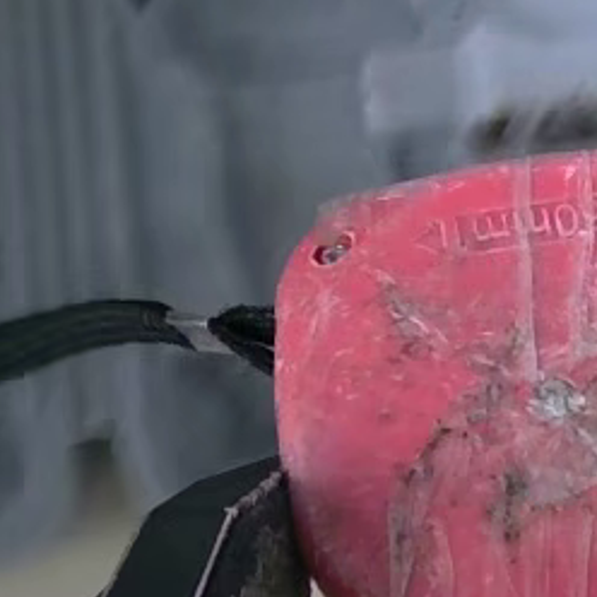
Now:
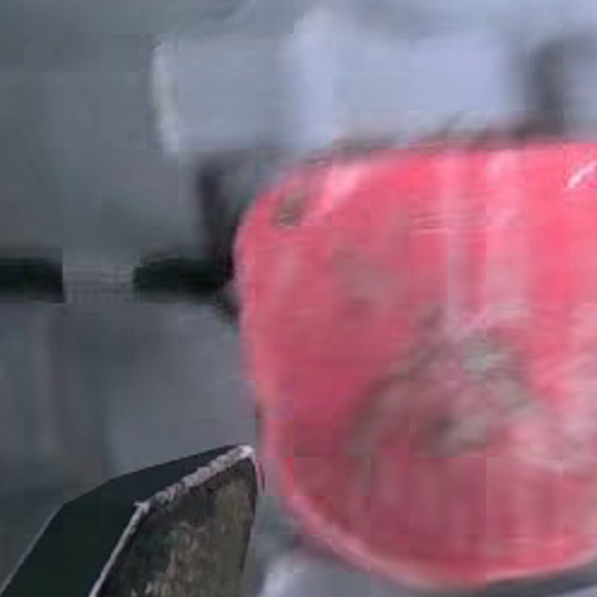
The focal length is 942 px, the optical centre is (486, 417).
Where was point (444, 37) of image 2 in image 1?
[572, 41]
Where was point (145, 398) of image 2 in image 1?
hidden
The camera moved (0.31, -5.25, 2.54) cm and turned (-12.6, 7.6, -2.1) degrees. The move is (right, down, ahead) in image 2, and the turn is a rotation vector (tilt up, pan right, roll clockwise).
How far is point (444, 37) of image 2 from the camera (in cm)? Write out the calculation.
Same point in image 1: (572, 41)
Lens distortion: small
Corrected for the turn = (572, 41) rotated by (12.6, -7.6, 2.1) degrees = (469, -223)
Parallax in y = -223 − 37 = -260 px
Pixels from centre = -223 − 417 = -640 px
Depth = (focal length × move down − pixels from centre × move ahead) / parallax = (942 × (-5.25) − (-640) × 2.54) / (-260) = (-4945.5 − (-1625.6)) / (-260) = -3319.9 / (-260) = 12.8 cm
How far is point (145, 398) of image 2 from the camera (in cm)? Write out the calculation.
Same point in image 1: hidden, so can't triangulate
Estimated depth ≈ 12.2 cm
